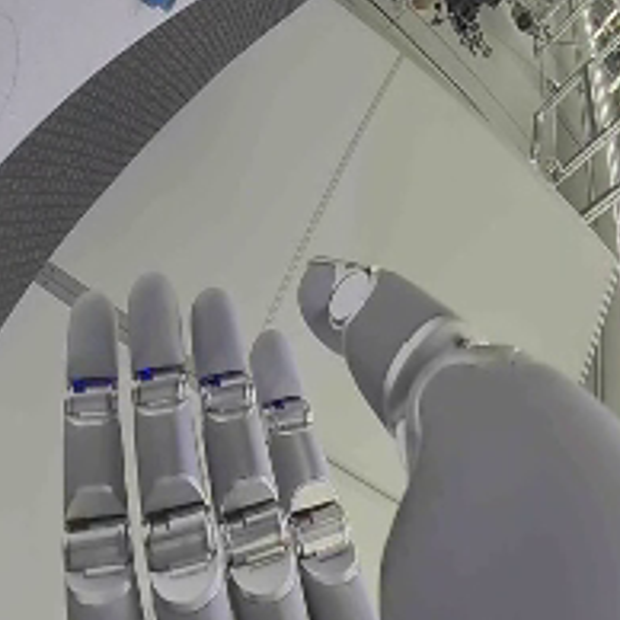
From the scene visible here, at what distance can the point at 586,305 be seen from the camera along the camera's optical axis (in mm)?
1252

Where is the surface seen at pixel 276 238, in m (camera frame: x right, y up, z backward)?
(-0.096, 0.163, -1.242)

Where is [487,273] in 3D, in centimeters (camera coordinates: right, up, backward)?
(53.8, 10.4, -126.6)

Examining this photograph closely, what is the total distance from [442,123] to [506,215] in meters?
0.31

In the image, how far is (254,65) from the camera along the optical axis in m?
1.26

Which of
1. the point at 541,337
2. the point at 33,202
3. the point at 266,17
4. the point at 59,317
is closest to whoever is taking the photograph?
the point at 33,202

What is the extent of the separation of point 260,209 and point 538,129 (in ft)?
6.33

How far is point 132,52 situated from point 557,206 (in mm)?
1343

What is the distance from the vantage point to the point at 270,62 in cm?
127.7

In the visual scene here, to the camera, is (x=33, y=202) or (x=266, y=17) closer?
(x=33, y=202)

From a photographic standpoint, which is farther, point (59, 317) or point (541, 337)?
point (541, 337)

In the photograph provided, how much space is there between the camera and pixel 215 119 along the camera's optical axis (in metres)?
1.21

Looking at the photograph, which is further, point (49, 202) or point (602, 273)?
point (602, 273)

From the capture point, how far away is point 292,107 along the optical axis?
50.56 inches

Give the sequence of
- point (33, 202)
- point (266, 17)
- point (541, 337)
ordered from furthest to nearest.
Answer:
point (541, 337)
point (266, 17)
point (33, 202)

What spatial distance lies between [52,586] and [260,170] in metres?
0.99

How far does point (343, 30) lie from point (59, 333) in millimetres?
1081

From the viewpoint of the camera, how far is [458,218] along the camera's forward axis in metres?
1.28

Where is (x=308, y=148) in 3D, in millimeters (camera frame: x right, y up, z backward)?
(-13, 385, -1288)

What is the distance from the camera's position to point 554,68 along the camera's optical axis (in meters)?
2.48

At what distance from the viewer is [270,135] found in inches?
49.52

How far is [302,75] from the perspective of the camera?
4.263 feet

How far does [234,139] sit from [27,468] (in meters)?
0.85
